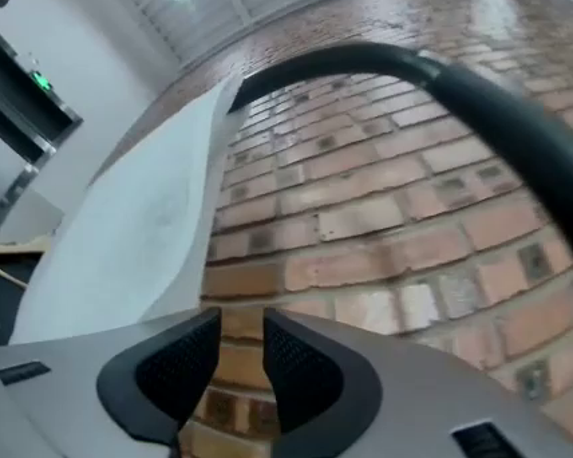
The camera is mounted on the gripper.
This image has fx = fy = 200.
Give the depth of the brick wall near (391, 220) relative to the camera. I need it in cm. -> 27.0 cm
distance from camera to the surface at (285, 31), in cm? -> 126.3 cm
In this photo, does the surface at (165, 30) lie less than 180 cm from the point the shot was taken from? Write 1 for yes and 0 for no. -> 0
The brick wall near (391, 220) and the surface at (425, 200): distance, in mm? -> 58 mm
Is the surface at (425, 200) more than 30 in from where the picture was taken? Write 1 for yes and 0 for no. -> 0
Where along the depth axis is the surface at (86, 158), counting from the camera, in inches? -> 61.4 in
